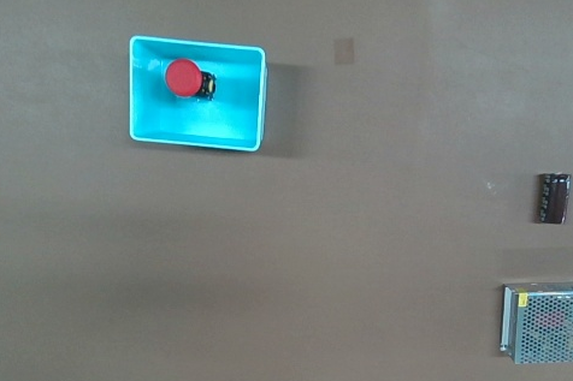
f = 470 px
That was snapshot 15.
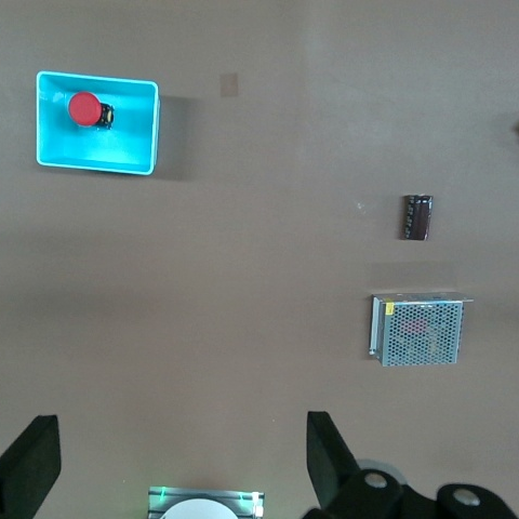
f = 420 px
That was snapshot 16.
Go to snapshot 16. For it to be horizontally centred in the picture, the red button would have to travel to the right.
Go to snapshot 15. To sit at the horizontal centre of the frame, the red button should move right.
